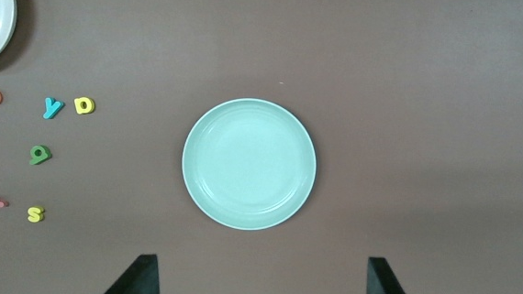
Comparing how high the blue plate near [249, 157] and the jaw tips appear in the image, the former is higher.
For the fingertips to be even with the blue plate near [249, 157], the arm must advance 0.380 m.
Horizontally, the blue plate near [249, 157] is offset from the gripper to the left.
